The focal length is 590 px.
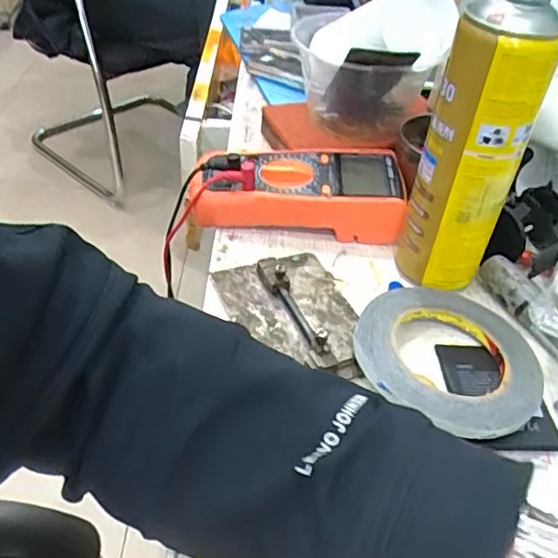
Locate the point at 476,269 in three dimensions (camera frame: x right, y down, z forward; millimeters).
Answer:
(154, -8, 463)

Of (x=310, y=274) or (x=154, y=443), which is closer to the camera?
(x=154, y=443)

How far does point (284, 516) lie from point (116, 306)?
5.09 inches

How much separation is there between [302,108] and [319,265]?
0.719 ft

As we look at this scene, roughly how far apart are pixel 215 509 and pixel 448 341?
0.235 m

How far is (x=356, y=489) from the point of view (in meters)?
0.243

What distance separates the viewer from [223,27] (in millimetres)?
910

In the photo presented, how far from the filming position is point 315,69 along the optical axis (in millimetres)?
584

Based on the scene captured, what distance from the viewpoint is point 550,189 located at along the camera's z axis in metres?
0.510

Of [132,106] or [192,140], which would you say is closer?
[192,140]

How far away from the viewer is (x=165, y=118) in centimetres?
207.9

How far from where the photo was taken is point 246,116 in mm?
669

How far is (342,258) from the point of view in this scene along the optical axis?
49.8cm

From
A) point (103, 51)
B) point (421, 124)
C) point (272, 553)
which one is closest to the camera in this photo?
point (272, 553)

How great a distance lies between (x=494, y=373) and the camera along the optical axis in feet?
1.310

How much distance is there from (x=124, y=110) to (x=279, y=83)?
1.710 meters

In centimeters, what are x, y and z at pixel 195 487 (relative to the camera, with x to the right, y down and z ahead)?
(-3.7, 9.2, 26.3)

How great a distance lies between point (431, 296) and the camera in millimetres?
437

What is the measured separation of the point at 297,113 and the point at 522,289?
30.3cm

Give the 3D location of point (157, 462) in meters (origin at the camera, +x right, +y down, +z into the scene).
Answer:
(-0.055, 0.084, 0.270)

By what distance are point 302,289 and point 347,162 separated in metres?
0.142

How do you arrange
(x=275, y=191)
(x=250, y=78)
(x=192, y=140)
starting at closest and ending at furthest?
(x=275, y=191), (x=192, y=140), (x=250, y=78)

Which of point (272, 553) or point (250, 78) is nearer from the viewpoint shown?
point (272, 553)
